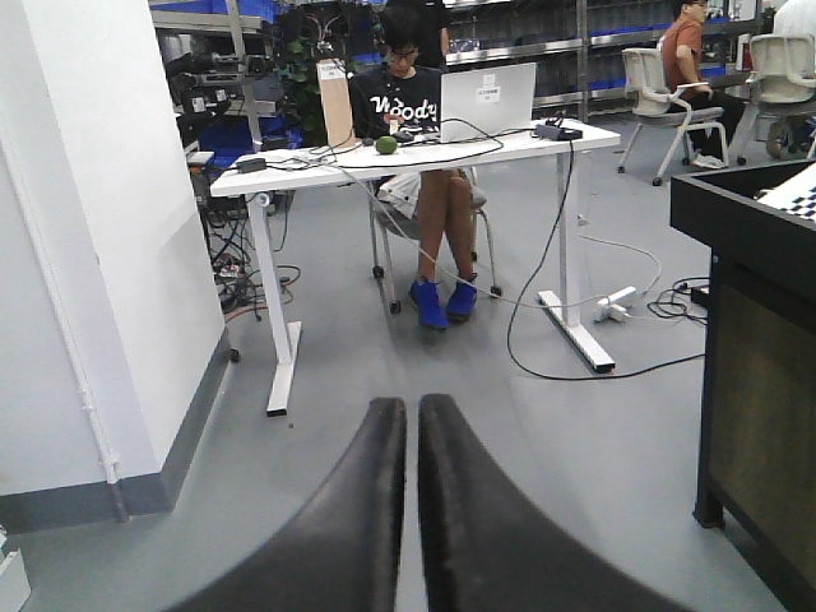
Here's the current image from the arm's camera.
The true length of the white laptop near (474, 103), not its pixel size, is 315 millimetres.
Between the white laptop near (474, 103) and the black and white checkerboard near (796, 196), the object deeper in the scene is the white laptop.
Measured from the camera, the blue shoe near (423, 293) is 2446 millimetres away.
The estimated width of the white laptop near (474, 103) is 205 millimetres.
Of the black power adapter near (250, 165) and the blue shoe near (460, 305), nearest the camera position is the black power adapter.
